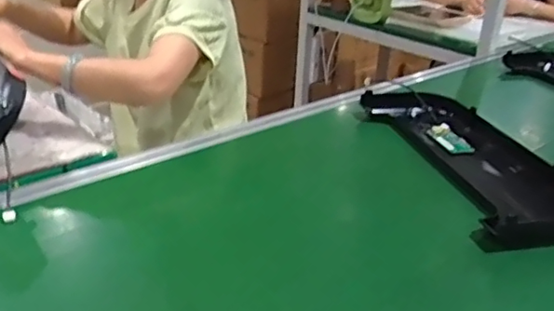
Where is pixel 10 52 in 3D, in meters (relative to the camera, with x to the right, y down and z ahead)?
(-0.450, -0.174, 0.940)

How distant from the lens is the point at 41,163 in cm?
88.7

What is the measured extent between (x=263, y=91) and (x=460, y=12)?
0.883 meters

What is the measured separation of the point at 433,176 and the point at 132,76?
534mm

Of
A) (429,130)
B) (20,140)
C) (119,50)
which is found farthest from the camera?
(119,50)

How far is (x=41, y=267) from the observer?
68.6cm

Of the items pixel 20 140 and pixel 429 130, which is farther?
pixel 429 130

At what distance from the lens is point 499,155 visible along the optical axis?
101.9cm

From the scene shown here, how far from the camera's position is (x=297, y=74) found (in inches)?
90.48

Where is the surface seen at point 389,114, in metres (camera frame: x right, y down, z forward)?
(0.229, -0.084, 1.153)

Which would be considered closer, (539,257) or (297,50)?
(539,257)

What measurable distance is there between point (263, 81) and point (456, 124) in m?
1.472

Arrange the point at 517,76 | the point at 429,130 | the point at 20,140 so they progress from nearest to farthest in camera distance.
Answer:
1. the point at 20,140
2. the point at 429,130
3. the point at 517,76

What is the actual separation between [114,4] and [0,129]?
1.946 feet

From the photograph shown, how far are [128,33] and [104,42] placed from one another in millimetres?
159

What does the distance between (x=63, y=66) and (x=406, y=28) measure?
4.312 ft

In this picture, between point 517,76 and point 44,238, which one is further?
point 517,76

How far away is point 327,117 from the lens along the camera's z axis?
111.3cm

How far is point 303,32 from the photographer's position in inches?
85.41

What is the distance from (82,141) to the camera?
3.145 feet

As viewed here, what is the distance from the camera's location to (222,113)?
3.948 ft

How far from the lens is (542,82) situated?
1.424m

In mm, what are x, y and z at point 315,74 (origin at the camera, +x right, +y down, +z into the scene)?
(158, -334, 2340)
